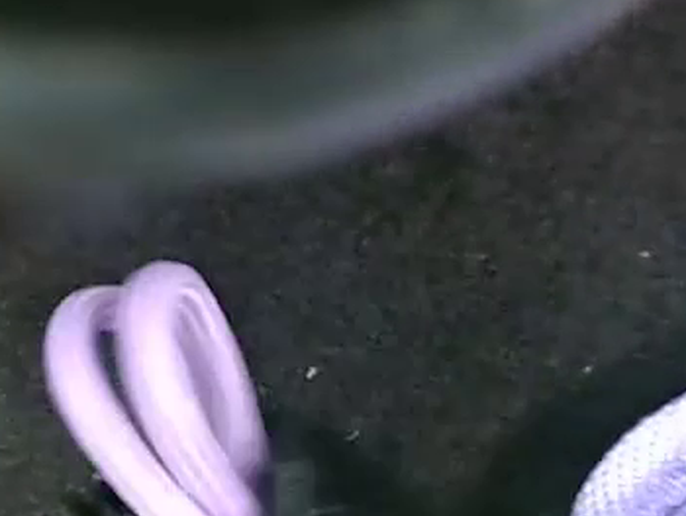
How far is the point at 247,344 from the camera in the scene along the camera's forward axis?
131 mm

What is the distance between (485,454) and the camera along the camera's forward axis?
0.141 meters

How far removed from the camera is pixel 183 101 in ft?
0.390

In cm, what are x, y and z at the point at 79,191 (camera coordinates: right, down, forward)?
(-3.7, -0.9, 12.1)

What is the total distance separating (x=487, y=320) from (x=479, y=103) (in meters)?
0.032

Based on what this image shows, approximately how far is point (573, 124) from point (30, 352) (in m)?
0.084

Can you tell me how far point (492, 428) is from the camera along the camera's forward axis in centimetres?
13.9

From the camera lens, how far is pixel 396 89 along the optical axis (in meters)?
0.121

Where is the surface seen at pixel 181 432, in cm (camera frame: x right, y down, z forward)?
(-2.0, 2.2, 10.8)

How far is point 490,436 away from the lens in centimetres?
14.0

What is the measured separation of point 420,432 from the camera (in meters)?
0.139

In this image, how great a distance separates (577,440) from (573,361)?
1.4cm

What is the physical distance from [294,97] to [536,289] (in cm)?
4.5

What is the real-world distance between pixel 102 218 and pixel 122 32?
0.083 feet

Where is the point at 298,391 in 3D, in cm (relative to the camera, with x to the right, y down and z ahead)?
(-0.7, 2.0, 13.4)

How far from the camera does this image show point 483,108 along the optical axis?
0.404 ft

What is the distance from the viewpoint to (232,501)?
111mm
